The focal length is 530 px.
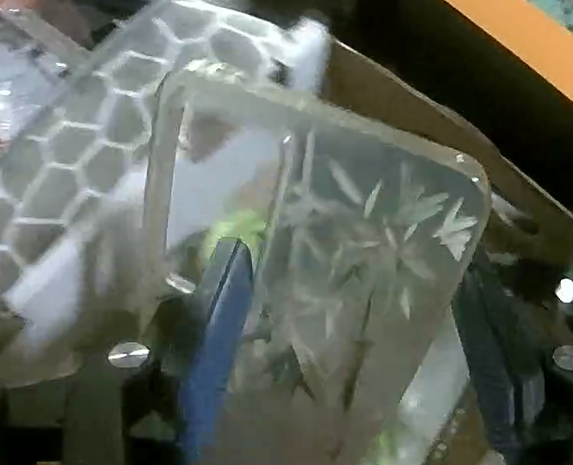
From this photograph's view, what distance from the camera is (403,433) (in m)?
0.206

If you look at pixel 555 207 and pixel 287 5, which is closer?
pixel 555 207

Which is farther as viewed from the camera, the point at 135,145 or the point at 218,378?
the point at 135,145

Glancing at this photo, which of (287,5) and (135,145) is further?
(287,5)

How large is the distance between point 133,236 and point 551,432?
170 mm

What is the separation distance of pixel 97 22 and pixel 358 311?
0.485 meters

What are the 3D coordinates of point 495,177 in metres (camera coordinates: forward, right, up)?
(0.187, 0.078, 0.019)

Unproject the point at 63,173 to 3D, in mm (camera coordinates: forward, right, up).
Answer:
(264, -119, 27)

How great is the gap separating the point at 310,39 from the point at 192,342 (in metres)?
0.149

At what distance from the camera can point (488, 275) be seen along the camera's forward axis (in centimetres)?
10.3

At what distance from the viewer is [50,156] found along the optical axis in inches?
10.54

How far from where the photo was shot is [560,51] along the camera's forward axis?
0.680ft

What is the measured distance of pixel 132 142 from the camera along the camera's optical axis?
0.267 m

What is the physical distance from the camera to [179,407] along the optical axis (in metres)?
0.080

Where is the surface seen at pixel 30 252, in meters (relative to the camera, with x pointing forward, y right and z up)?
(0.253, -0.132, -0.016)

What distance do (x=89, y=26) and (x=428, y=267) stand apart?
1.624 feet

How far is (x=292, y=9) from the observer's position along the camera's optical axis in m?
0.448

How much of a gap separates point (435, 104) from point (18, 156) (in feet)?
0.731

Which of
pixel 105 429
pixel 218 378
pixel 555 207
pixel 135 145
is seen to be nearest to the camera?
pixel 105 429

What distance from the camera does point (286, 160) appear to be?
12.1cm

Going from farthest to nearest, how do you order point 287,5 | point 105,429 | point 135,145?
point 287,5 > point 135,145 > point 105,429

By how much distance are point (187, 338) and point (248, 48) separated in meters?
0.223

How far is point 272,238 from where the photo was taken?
0.123m
